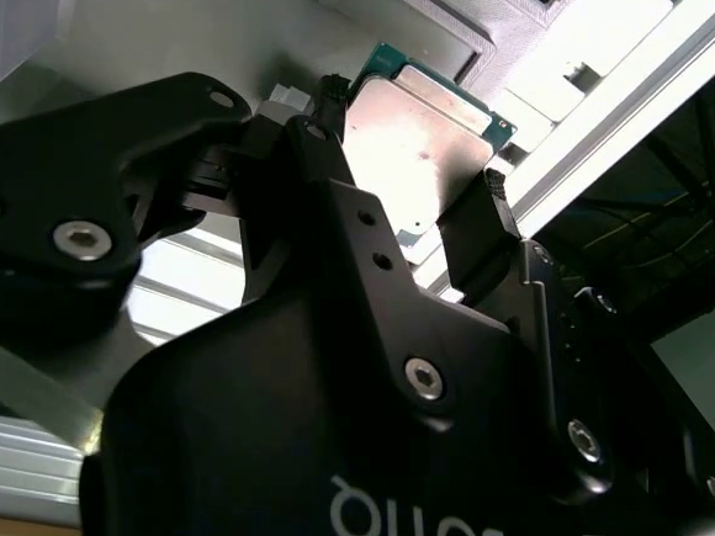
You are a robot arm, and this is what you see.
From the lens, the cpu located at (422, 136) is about 144 mm away.
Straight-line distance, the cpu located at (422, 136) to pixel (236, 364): 99 mm.
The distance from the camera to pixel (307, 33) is 168 mm.
